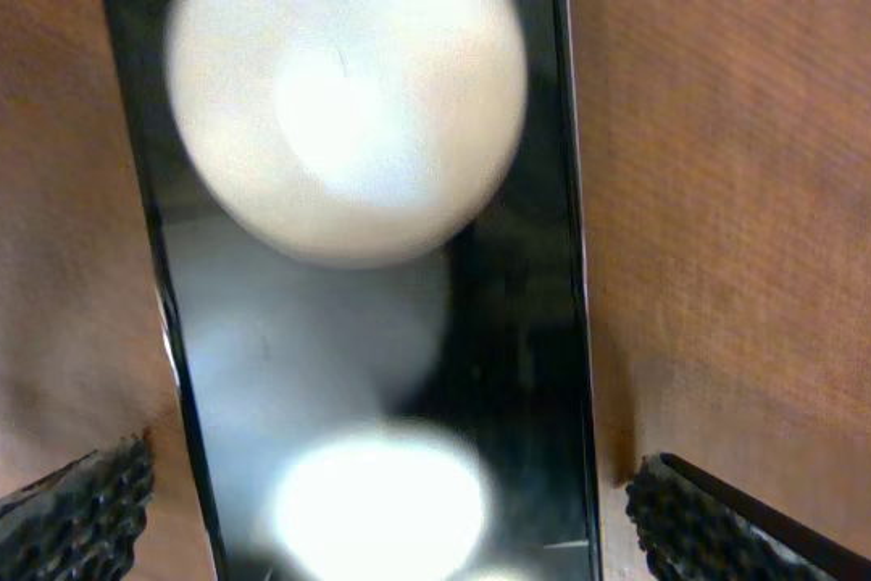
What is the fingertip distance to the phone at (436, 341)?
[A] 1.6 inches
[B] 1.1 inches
B
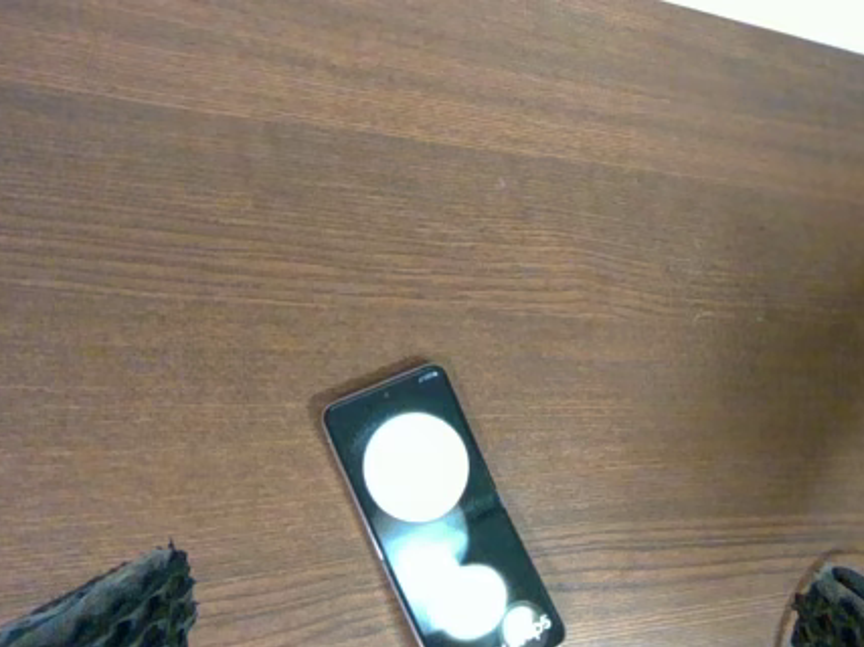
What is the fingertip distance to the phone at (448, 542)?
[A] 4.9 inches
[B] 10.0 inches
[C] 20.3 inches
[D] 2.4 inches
B
